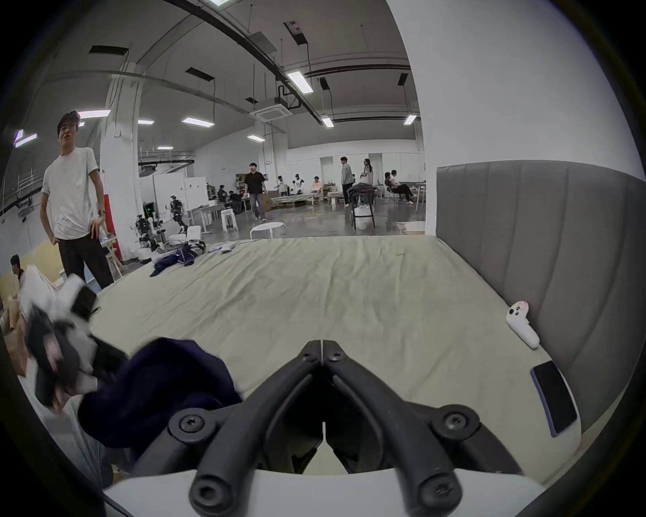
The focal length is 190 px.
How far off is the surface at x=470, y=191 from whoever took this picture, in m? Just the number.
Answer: 0.544
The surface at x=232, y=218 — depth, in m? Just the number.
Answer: 4.404
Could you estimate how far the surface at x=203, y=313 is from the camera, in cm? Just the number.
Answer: 47.8
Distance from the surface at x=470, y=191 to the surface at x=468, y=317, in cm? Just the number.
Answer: 47.8
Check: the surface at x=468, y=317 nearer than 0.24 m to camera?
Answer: No.
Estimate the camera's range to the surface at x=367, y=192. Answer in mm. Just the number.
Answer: 2960
